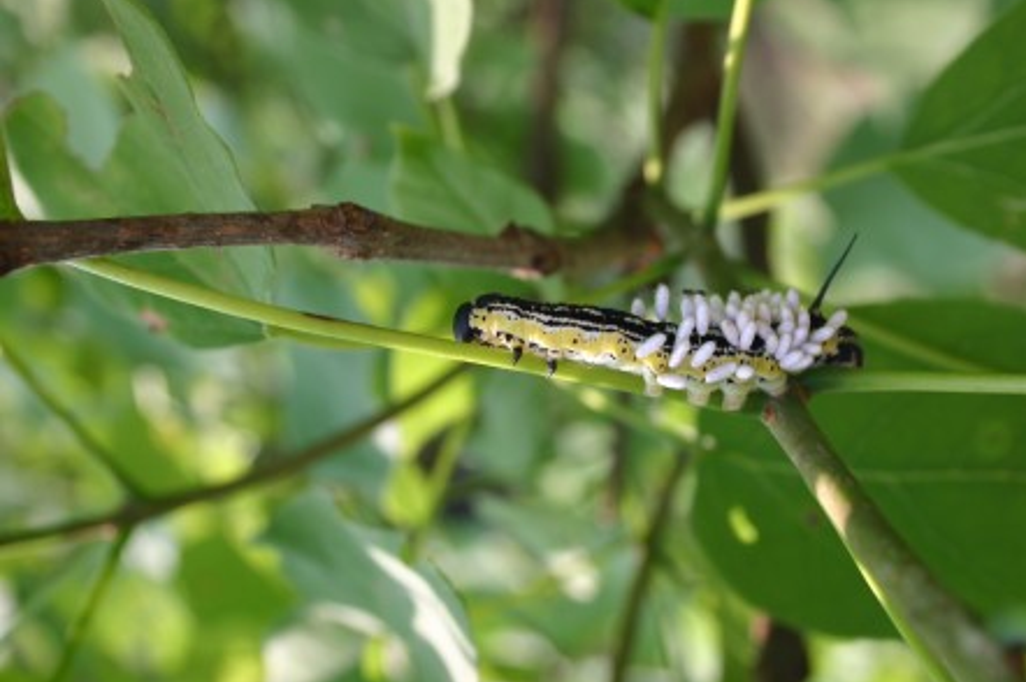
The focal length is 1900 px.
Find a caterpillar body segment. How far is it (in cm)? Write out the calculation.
Location: (681, 344)
Opposite edges: (453, 325), (857, 349)
Apparent size = sqrt((857 - 453)**2 + (349 - 325)**2) = 405 px
Actual size ~ 5.0 cm
Depth = focal length * actual size / apparent size = 1900 * 5.0 / 405 = 23.5 cm
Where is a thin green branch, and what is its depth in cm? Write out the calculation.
Location: (342, 325)
Opposite edges: (73, 265), (639, 390)
Apparent size = sqrt((639 - 73)**2 + (390 - 265)**2) = 580 px
Actual size ~ 6.4 cm
Depth = focal length * actual size / apparent size = 1900 * 6.4 / 580 = 21.0 cm
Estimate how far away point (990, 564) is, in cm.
25.7
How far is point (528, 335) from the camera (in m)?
0.239
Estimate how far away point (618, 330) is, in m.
0.242
